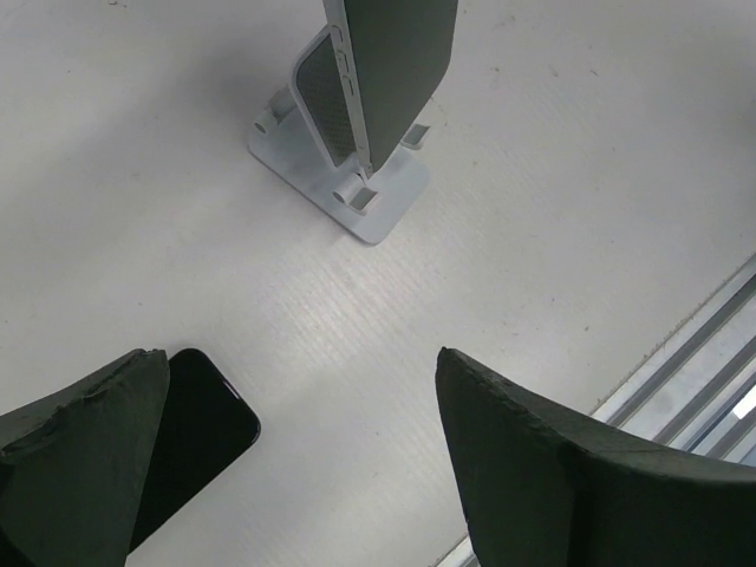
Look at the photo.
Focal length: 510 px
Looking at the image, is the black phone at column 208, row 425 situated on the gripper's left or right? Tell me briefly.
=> left
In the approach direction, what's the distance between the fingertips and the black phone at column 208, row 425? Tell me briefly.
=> 4.7 centimeters forward.
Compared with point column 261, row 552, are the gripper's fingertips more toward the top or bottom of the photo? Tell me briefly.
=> The gripper's fingertips are nearer the top of the photo than point column 261, row 552.
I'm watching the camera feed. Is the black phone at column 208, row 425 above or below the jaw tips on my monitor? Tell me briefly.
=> The black phone at column 208, row 425 appears below the jaw tips in the photo.
